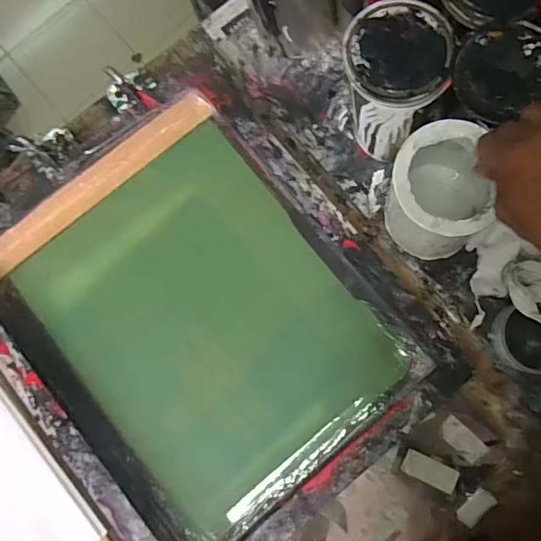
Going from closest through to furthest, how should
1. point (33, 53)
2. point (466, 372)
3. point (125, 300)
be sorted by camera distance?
point (466, 372)
point (125, 300)
point (33, 53)

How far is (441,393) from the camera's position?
0.499 m

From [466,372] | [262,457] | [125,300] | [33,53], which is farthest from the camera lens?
[33,53]

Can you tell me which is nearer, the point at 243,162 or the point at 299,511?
the point at 299,511

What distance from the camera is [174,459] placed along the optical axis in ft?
1.927

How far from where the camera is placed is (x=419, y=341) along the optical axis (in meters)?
0.520

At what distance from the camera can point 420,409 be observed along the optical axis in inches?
19.91

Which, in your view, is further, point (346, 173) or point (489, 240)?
point (346, 173)

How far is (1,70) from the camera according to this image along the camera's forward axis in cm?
165.8

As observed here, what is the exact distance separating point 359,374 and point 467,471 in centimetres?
16.6

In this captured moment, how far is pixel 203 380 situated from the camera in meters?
0.599

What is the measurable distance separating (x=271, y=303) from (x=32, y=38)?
1.489 meters

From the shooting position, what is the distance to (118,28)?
5.283ft

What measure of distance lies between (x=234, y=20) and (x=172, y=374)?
45.9 centimetres

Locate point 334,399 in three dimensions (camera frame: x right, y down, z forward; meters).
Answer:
(0.082, 0.158, 0.579)

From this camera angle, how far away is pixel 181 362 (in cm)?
60.9

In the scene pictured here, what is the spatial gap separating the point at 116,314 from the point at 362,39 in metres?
0.419

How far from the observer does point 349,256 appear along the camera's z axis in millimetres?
551

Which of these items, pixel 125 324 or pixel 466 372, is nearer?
pixel 466 372

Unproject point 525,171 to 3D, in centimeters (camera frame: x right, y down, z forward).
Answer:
(18.4, -7.1, 31.7)

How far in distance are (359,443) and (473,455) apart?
0.447 ft

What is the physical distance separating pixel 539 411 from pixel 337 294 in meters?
0.273

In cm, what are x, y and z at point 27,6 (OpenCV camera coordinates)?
(-71.6, -81.2, 167.5)
